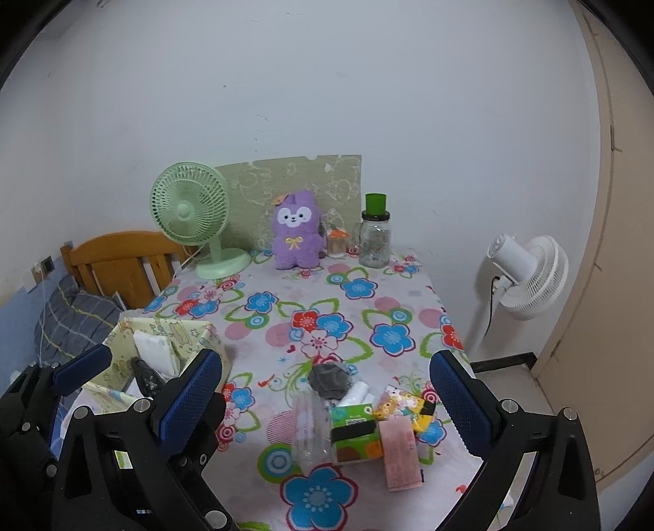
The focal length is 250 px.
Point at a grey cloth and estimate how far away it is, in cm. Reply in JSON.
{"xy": [330, 380], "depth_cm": 31.2}
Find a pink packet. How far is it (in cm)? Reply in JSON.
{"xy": [403, 472], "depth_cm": 20.9}
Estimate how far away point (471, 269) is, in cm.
79.1
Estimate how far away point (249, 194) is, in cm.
71.1
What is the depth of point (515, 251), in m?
0.570
